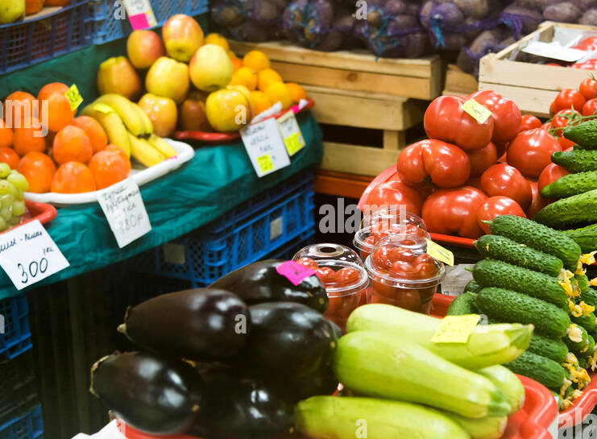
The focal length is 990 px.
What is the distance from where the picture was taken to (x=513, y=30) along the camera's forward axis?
3.54 metres

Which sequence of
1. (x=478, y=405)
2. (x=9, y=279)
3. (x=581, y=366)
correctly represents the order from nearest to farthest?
(x=478, y=405)
(x=581, y=366)
(x=9, y=279)

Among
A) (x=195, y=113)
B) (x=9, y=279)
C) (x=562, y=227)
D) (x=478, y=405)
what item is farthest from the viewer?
(x=195, y=113)

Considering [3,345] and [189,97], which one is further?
[189,97]

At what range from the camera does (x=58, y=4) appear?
10.9 feet

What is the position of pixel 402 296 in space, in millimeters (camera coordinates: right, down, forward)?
(177, 131, 1674)

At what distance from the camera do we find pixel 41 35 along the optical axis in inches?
128

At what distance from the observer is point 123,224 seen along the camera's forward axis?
301 centimetres

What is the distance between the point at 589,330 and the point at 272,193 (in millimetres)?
2257

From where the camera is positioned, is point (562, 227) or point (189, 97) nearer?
point (562, 227)

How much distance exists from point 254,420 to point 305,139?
2733 mm

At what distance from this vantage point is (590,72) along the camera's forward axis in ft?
9.27

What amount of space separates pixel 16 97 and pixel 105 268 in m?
0.64

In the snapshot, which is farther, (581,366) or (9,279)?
(9,279)

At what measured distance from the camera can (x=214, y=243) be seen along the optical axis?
136 inches

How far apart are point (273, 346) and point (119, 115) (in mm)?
2320

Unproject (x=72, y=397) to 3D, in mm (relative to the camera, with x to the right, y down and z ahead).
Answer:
(-719, 568, 3173)

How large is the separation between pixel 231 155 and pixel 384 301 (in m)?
1.90

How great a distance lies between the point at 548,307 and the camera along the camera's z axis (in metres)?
1.55

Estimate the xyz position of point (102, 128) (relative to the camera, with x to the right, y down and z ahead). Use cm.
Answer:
(-65, -30, 335)

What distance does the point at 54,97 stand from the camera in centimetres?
317

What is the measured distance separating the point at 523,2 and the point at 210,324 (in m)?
2.67

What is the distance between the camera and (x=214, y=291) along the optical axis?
1261mm
